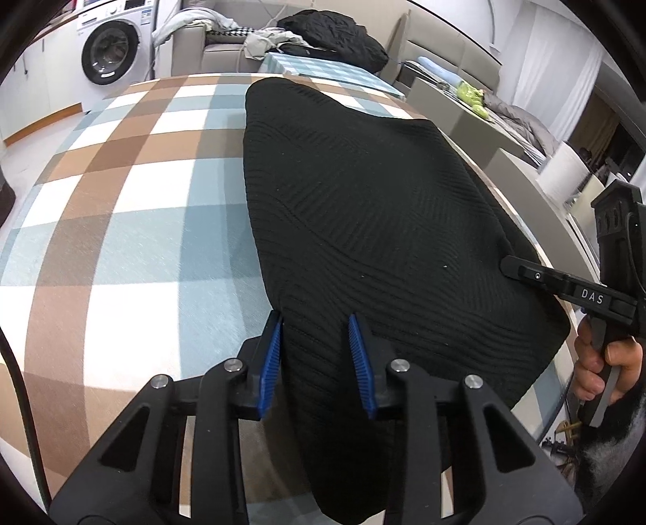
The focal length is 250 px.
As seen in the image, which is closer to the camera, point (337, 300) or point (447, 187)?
point (337, 300)

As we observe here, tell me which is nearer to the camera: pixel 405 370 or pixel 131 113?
pixel 405 370

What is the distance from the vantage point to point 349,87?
0.523 metres

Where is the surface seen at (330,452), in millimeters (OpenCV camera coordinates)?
(7, 96, 92)

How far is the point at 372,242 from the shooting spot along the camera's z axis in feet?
0.558

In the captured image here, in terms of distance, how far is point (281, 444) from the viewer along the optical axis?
0.106 m

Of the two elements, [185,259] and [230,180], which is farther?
[230,180]

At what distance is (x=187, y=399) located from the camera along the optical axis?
6.2cm

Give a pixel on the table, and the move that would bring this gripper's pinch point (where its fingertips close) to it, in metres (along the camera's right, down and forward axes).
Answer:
[133,225], offset (-0.147, -0.059, 0.029)

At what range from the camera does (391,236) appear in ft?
0.589

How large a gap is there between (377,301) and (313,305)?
0.042 m

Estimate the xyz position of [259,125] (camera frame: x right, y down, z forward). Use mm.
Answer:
(-54, -126, 211)

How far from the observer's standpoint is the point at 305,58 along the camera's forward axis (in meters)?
1.190

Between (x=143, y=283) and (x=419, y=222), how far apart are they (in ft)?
0.725

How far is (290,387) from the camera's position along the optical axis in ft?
0.341

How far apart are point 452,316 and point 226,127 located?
319mm

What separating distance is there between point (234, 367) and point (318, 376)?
0.154 feet

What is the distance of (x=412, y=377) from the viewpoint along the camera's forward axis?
0.067 metres
